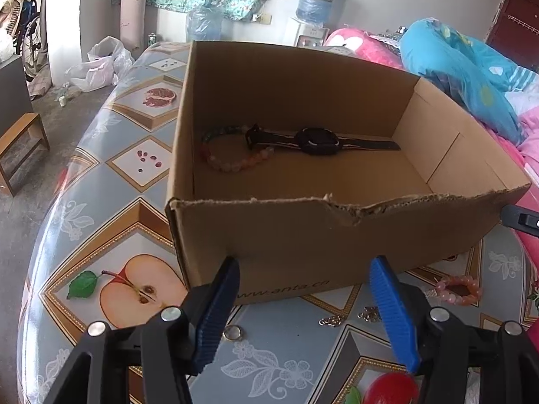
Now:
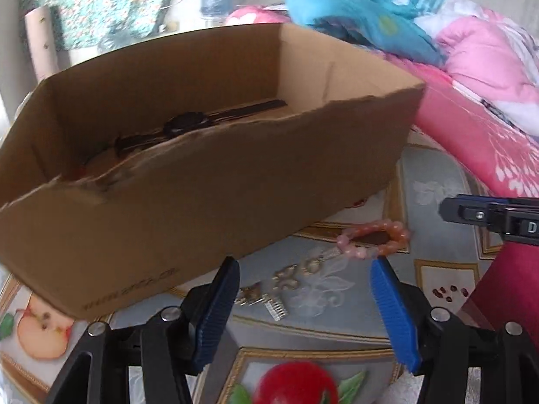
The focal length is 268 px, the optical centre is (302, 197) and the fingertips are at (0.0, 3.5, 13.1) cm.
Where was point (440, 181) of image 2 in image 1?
[507, 256]
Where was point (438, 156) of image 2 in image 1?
[510, 235]
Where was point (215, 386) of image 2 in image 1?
[336, 386]
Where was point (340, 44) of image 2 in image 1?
[467, 116]
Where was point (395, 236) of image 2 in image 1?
[473, 291]
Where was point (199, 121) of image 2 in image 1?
[333, 142]
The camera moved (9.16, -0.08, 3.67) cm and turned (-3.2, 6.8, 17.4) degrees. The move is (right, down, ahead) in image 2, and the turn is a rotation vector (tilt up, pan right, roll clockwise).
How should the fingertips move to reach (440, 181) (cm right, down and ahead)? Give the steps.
In image 1: (507, 256)
Lens distortion: too large to triangulate
Depth ≈ 26.1 cm
Right of the camera ≈ 14.9 cm
Down from the camera ≈ -1.8 cm
From the fingertips = (right, down, depth) - fingertips = (14.9, -1.8, 26.1) - (0.0, 3.5, 13.1) = (14.9, -5.3, 13.0) cm
Would the fingertips close on that exact spot? no
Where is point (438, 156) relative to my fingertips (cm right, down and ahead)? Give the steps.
In image 1: (510, 235)
Lens distortion: too large to triangulate
Depth ≈ 28.7 cm
Right of the camera ≈ 16.3 cm
Down from the camera ≈ -4.9 cm
From the fingertips = (right, down, depth) - fingertips = (16.3, -4.9, 28.7) - (0.0, 3.5, 13.1) = (16.3, -8.4, 15.6) cm
Would the fingertips close on that exact spot? no
